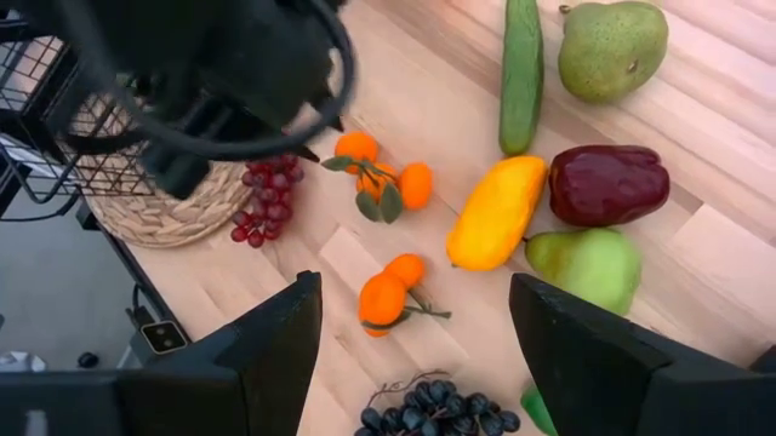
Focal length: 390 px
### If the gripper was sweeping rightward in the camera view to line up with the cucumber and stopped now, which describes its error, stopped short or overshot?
Stopped short

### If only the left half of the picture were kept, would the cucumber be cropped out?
Yes

